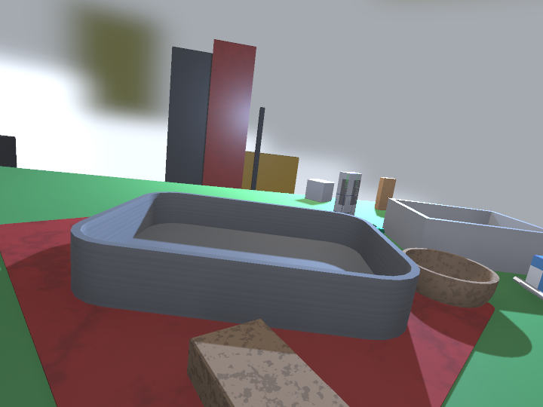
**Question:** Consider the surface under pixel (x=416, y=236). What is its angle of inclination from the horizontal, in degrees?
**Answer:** 90 deg

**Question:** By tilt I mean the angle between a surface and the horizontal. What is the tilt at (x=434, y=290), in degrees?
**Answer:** 76 deg

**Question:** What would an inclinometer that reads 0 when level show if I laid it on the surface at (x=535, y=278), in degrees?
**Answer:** 90 deg

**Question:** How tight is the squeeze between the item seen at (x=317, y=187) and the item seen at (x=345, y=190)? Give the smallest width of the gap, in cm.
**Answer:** 8.6 cm

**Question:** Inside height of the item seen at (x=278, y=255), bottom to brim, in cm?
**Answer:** 3.5 cm

